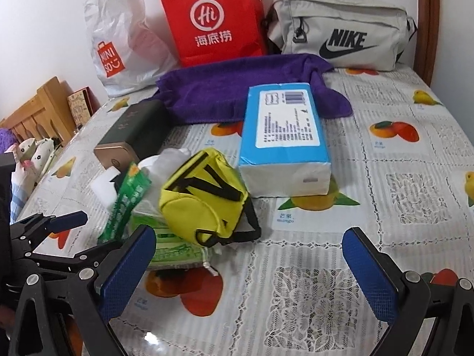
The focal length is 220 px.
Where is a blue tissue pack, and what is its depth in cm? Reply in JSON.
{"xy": [285, 160], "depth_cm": 20.3}
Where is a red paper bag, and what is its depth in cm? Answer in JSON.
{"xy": [213, 8], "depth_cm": 42.3}
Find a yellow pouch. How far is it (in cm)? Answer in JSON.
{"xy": [203, 202], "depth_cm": 17.6}
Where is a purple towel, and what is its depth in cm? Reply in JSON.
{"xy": [209, 93], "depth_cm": 44.1}
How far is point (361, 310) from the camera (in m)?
0.142
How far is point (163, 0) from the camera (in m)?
0.417
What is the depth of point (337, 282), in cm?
16.5
